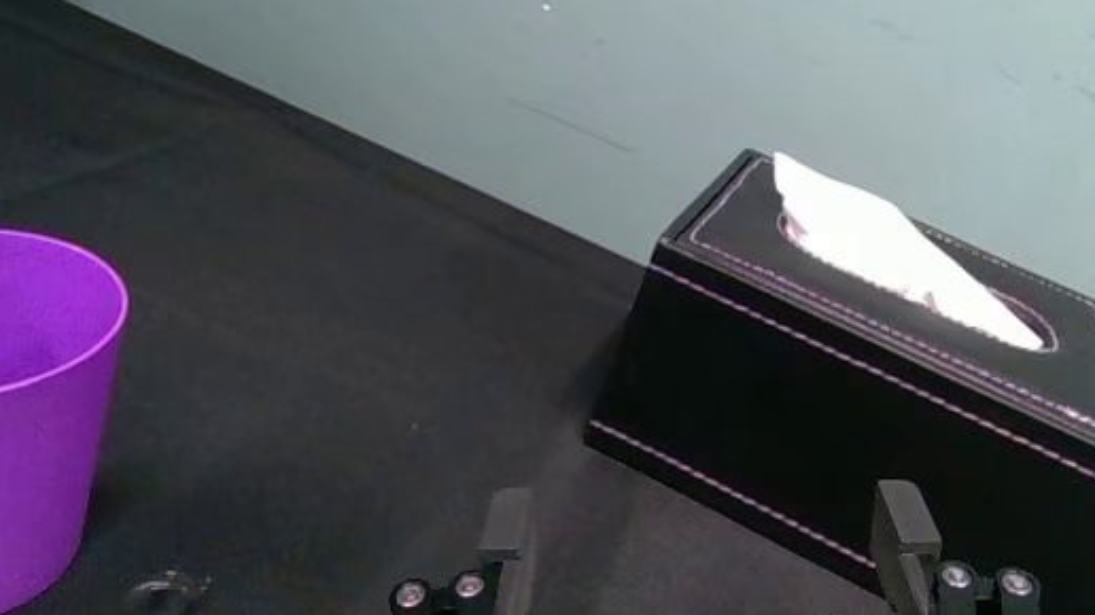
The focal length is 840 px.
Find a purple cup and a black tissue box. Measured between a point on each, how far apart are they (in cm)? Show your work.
Purple cup: at (28, 427), depth ~ 17.2 cm
Black tissue box: at (919, 427), depth ~ 27.3 cm
Offset across the image ~ 21.8 cm
Depth offset = 27.3 - 17.2 = 10.1 cm
Total distance = sqrt(offset across the image**2 + depth offset**2) = sqrt(21.8**2 + 10.1**2) = 24.0 cm
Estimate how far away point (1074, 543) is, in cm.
26.9
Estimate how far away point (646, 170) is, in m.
0.719
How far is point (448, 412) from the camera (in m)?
0.317
